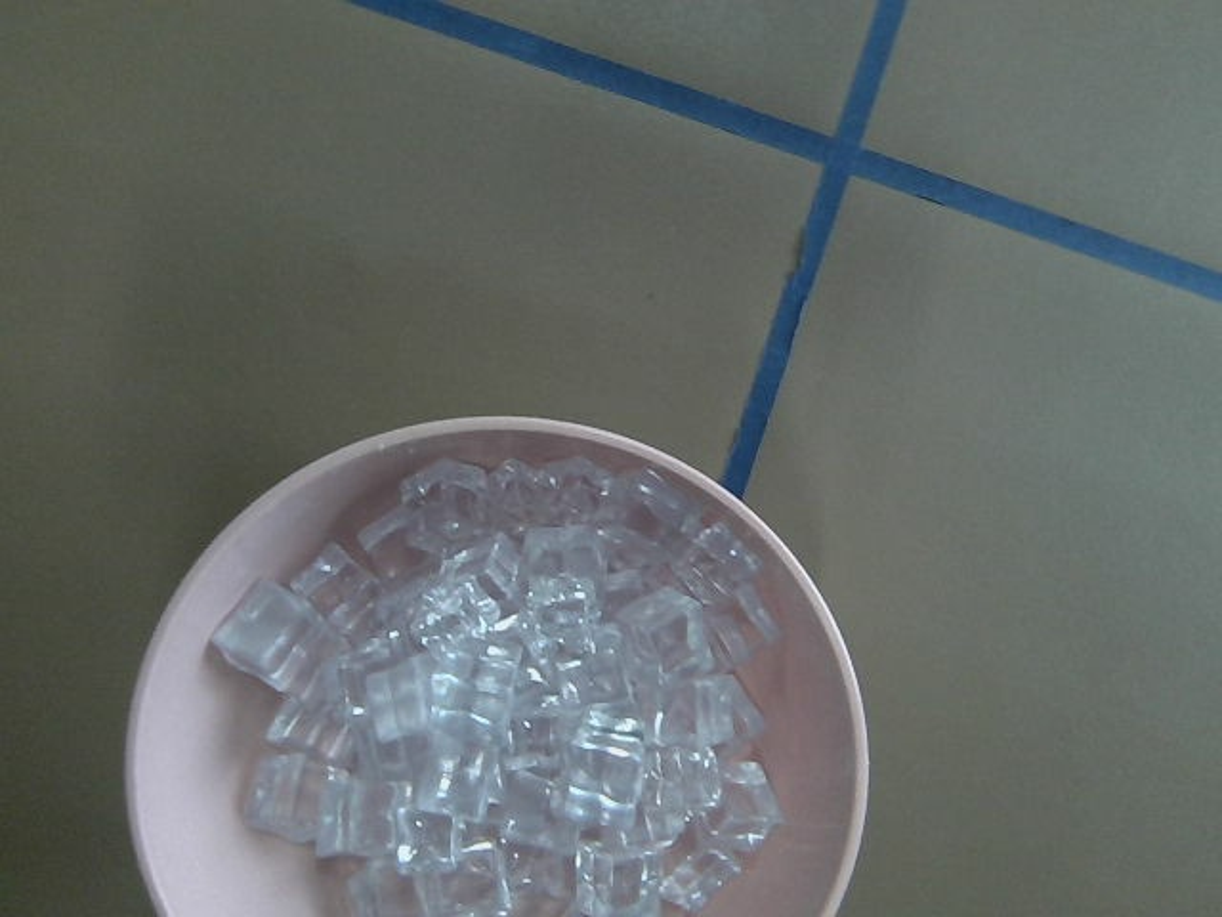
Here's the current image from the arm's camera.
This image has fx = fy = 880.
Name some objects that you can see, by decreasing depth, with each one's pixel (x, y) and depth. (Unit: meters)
clear plastic cube: [398, 543], 0.291 m
clear plastic cube: [695, 868], 0.290 m
clear plastic cube: [321, 730], 0.290 m
clear plastic cube: [749, 809], 0.287 m
clear plastic cube: [451, 499], 0.285 m
clear plastic cube: [344, 593], 0.285 m
clear plastic cube: [356, 814], 0.283 m
clear plastic cube: [283, 797], 0.283 m
clear plastic cube: [602, 774], 0.282 m
clear plastic cube: [455, 778], 0.281 m
clear plastic cube: [665, 629], 0.278 m
clear plastic cube: [737, 625], 0.278 m
clear plastic cube: [398, 696], 0.276 m
clear plastic cube: [472, 682], 0.273 m
clear plastic cube: [273, 635], 0.268 m
clear plastic cube: [715, 564], 0.268 m
pink bowl: [197, 726], 0.260 m

